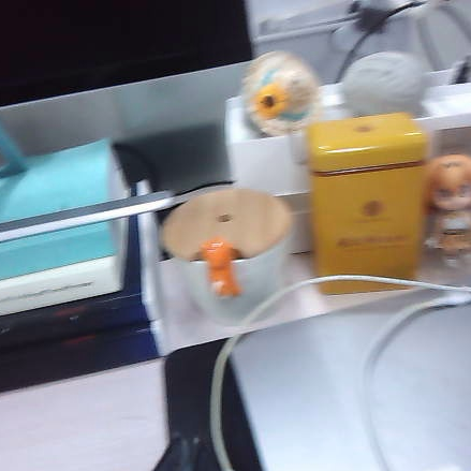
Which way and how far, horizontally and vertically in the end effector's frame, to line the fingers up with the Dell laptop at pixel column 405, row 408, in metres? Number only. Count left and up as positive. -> (-0.105, -0.148)
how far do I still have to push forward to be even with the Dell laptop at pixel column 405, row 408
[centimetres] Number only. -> 14.1
